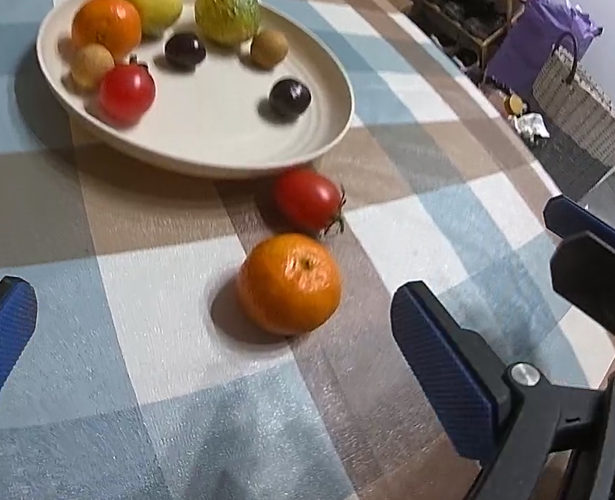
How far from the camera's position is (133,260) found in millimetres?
170

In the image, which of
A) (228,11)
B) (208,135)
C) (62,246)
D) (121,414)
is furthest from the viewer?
(228,11)

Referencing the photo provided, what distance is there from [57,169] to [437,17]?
1757 mm

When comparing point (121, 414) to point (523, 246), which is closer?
point (121, 414)

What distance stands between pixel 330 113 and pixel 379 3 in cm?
33.4

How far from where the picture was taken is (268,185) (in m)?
0.226

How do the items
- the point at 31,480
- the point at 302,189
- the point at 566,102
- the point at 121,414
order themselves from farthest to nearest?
the point at 566,102
the point at 302,189
the point at 121,414
the point at 31,480

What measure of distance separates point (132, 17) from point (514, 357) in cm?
30.5

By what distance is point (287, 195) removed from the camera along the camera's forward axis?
0.204 meters

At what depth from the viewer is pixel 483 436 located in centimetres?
7.3

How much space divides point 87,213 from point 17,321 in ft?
0.306

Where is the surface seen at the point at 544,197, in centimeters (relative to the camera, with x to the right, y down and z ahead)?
(23.0, -3.6, 36.3)

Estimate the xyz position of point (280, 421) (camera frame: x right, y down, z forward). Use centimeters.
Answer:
(-0.7, 6.9, 16.1)

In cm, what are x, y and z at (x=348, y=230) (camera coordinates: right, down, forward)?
(2.2, -1.0, 23.2)

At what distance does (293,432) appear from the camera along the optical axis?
0.160 m

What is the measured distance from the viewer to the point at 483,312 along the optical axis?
24.3 centimetres

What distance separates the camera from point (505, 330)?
0.243 meters

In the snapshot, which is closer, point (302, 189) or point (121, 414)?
point (121, 414)

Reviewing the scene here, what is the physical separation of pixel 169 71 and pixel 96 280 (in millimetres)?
151

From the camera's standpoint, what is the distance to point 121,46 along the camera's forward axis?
0.205 metres

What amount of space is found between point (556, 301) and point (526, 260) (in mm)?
41

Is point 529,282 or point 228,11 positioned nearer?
point 228,11

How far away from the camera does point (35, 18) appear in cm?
22.3
